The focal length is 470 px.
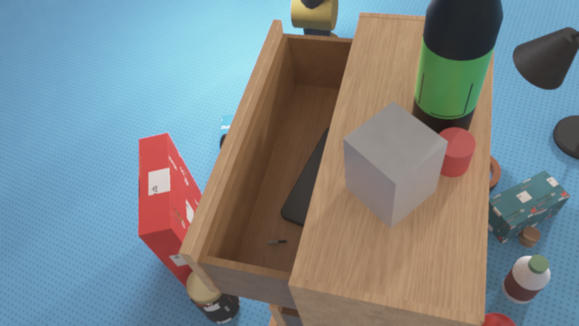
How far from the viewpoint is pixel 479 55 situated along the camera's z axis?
38.0 centimetres

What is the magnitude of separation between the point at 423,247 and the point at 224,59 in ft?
3.46

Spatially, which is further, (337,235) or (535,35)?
(535,35)

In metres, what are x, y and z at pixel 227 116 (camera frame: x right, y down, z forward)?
(-0.161, -0.119, 1.206)

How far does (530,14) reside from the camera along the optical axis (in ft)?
4.26

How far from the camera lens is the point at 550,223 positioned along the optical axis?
0.96 meters

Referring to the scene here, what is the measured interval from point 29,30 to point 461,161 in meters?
1.58

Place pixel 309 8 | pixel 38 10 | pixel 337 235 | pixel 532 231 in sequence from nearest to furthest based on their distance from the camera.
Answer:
pixel 337 235 < pixel 532 231 < pixel 309 8 < pixel 38 10

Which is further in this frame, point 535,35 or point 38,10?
point 38,10

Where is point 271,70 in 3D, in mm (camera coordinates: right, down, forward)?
(-23, -121, 612)

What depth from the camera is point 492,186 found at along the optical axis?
996 mm

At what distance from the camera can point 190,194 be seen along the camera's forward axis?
0.93 meters

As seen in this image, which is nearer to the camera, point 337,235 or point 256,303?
point 337,235

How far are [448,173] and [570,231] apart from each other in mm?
658

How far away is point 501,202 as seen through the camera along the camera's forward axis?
0.92 m

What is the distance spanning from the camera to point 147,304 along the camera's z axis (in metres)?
0.97

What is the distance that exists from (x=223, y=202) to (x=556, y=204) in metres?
0.71

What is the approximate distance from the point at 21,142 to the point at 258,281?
1.07 metres

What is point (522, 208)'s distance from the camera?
35.54 inches

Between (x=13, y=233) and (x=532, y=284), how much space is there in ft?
3.67

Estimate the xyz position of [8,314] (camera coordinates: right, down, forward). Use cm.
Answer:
(-60.1, 32.4, 99.8)

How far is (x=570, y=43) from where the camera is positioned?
84.4cm

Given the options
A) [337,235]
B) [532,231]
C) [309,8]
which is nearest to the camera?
[337,235]
